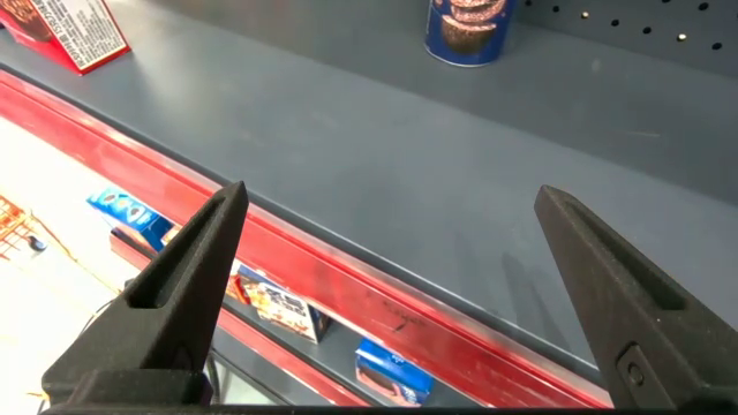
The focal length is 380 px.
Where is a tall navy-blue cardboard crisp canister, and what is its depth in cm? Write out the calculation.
Position in the image: (467, 22)
Edge pixels: (427, 33), (505, 33)
Apparent span = 505 - 427 = 78 px
True span ~ 6.2 cm
Depth = focal length * true span / apparent span = 380 * 6.2 / 78 = 30.2 cm
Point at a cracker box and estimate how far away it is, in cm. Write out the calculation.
Position in the image: (388, 374)
Edge pixels: (356, 355), (426, 397)
Apparent span = sqrt((426 - 356)**2 + (397 - 355)**2) = 82 px
True span ~ 9.5 cm
Depth = focal length * true span / apparent span = 380 * 9.5 / 82 = 44.0 cm
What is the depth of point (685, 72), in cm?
30.2
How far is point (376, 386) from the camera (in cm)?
50.6
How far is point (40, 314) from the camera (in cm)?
119.2
